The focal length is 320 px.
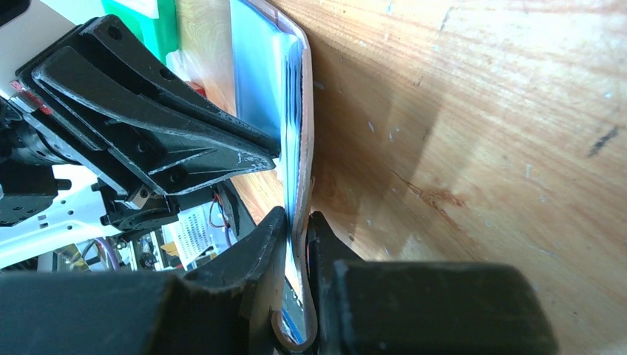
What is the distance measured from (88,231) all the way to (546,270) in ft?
1.54

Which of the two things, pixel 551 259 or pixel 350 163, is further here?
pixel 350 163

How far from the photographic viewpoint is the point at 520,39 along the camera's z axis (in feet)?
0.22

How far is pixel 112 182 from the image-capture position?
197 millimetres

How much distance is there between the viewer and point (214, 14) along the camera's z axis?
0.26 metres

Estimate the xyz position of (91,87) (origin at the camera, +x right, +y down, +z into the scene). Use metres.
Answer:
(-0.110, -0.044, 0.158)

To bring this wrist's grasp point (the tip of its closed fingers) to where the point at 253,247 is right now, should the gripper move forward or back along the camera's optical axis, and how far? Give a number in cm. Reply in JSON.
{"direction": "back", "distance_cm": 5.2}

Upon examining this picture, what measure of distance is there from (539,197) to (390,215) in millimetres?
58

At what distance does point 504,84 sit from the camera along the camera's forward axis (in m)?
0.07

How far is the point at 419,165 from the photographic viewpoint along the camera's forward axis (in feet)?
0.34

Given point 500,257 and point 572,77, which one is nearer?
point 572,77

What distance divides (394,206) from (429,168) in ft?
0.09

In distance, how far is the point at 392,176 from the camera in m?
0.12

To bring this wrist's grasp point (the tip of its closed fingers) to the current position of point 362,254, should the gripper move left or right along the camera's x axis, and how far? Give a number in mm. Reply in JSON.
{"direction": "right", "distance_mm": 32}

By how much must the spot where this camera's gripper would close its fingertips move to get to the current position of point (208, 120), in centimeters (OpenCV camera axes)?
(-5.4, -5.0, 3.8)

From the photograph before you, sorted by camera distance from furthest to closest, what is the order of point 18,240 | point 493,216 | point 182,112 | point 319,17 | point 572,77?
point 18,240, point 182,112, point 319,17, point 493,216, point 572,77

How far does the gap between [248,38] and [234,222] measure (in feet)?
0.98

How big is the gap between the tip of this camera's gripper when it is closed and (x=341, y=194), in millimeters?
24

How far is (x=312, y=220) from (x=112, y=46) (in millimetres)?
146

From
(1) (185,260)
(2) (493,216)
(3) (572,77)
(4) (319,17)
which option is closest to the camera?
(3) (572,77)

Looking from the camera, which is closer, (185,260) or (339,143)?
(339,143)

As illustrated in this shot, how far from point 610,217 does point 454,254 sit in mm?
45

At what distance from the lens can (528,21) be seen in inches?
2.51

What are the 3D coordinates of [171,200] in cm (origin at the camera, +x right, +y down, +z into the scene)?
(-19.6, 3.5, 44.8)

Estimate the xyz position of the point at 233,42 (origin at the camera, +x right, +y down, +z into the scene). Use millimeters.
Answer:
(-49, -85, 201)

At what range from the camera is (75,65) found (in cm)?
15.5

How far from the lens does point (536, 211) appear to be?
74 mm
